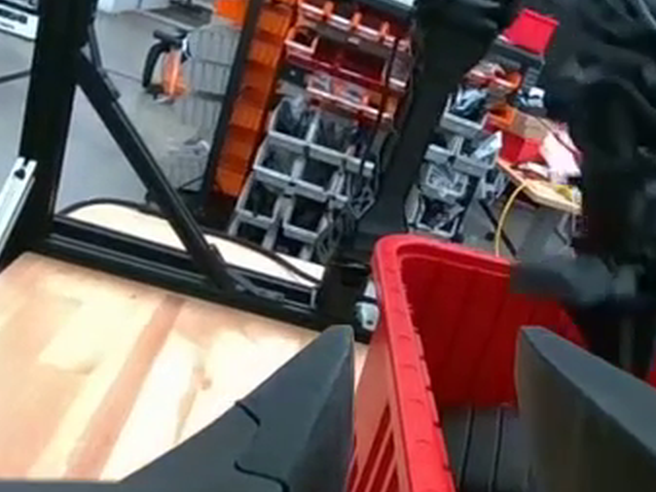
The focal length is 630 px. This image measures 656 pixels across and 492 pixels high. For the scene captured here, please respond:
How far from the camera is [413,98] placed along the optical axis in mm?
647

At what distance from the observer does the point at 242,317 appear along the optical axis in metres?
0.746

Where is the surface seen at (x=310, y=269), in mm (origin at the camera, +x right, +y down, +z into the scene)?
(-23, 33, 897)

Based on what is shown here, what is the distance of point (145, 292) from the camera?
73.4 cm

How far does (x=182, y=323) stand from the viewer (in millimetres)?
697

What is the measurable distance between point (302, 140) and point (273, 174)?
7.20 inches

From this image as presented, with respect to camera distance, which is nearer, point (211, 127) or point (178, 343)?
point (178, 343)

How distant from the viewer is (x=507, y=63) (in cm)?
222.0

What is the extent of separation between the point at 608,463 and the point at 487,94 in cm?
235.1

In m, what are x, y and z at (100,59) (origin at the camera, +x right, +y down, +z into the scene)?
(-0.238, -0.196, 0.676)

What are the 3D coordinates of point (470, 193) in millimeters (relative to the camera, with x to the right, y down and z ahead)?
(567, -208, 2465)

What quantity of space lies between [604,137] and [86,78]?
0.520 metres

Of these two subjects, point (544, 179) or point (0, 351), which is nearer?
point (0, 351)

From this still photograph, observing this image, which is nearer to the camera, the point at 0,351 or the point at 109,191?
the point at 0,351

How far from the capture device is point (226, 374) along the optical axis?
0.637m

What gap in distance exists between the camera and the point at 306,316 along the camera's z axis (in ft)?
2.502

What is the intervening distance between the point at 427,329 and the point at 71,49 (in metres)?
0.454

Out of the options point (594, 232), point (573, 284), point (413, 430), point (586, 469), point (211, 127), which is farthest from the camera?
point (211, 127)

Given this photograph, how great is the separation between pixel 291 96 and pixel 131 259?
71.34 inches

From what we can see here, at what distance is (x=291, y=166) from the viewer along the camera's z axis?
8.273 feet

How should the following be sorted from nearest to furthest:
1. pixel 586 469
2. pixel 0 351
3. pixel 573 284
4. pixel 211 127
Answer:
pixel 586 469 → pixel 573 284 → pixel 0 351 → pixel 211 127

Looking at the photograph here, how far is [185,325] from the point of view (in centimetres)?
69.6

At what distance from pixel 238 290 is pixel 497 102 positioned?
1822mm
